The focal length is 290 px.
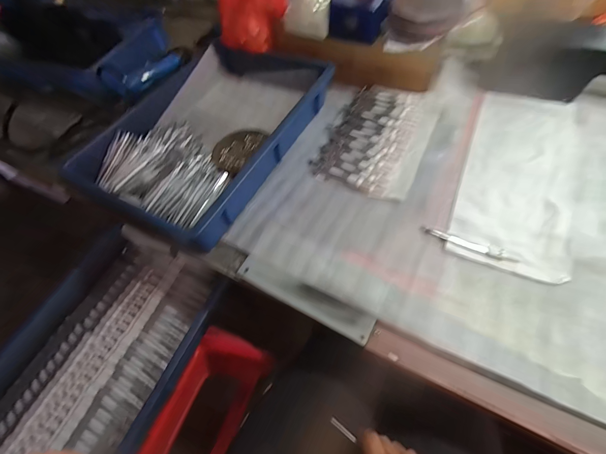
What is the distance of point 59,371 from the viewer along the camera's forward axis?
45.0cm

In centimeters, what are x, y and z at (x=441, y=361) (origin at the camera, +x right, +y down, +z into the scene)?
(16.2, 15.7, 33.3)

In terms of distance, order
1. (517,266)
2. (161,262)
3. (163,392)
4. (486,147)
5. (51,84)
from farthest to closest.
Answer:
(51,84) → (161,262) → (486,147) → (163,392) → (517,266)

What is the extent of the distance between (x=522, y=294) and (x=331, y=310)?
24.4 cm

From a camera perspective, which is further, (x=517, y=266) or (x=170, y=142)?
(x=170, y=142)

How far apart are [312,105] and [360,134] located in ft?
0.35

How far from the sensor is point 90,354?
0.46 m

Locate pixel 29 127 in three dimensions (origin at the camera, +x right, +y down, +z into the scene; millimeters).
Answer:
(-557, -202, 581)

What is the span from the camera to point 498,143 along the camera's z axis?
500 mm

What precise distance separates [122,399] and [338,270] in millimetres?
396

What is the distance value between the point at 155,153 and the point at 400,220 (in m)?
0.43

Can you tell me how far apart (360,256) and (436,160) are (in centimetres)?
22.9

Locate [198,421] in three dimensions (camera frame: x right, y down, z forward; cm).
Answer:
(-21.8, 40.4, 59.4)

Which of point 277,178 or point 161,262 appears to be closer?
point 277,178

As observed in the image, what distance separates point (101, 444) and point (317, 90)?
671 mm

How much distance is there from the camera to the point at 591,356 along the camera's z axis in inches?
12.83

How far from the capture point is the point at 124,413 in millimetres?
447

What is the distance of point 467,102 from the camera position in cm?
55.3

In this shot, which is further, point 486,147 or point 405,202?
point 486,147

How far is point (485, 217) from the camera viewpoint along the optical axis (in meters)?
0.43

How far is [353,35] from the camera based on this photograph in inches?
20.47

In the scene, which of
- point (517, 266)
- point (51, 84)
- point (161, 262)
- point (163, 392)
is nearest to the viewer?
point (517, 266)

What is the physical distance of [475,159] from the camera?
48.4 centimetres
